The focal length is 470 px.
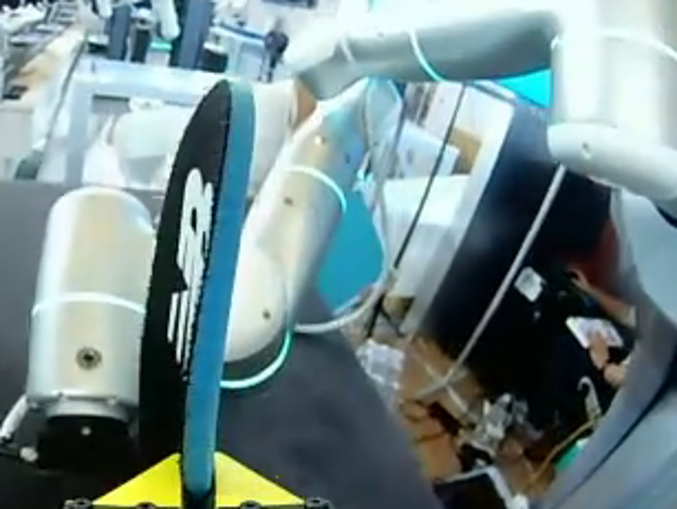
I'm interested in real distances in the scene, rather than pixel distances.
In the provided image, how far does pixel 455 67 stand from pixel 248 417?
43.2cm

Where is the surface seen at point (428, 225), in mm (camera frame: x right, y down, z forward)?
(400, -124, 2020)

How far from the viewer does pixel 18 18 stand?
141.37 inches

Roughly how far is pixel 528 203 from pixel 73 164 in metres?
1.974

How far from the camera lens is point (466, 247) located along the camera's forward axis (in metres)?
1.968

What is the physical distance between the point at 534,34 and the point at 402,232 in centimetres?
166.4

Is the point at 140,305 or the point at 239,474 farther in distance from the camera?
the point at 140,305

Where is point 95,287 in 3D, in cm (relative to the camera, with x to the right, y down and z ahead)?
(-17.5, 2.4, 30.7)

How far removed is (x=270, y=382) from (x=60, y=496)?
0.943ft

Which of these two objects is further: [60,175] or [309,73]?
[60,175]

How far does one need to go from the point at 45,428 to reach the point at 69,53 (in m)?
3.700

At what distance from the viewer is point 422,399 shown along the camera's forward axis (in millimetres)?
1869

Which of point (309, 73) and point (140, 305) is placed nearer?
point (140, 305)

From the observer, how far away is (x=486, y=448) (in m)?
1.736

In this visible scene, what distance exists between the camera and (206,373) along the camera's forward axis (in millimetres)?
90

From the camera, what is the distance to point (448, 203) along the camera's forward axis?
2.123 m

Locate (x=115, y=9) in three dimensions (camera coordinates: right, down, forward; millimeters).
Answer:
(-1470, -1813, 2754)

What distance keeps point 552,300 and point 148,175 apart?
169.0 centimetres

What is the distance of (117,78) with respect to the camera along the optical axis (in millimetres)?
1819

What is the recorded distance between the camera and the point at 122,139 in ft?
4.492

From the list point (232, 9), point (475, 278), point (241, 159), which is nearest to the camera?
point (241, 159)

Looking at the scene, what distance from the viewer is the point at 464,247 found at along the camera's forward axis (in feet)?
6.453

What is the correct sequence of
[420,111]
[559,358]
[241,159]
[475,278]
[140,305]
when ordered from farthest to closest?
[420,111], [475,278], [559,358], [140,305], [241,159]
